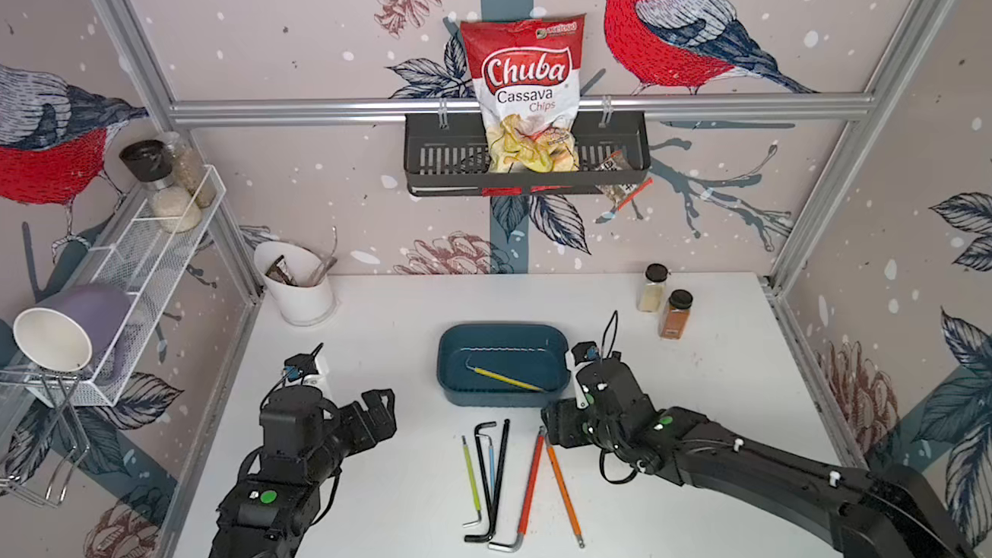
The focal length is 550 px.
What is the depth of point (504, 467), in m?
0.951
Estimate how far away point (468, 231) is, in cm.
120.1
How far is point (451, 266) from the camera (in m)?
1.254
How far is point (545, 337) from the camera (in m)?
1.063
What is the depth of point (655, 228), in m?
1.203
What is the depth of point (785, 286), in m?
1.255
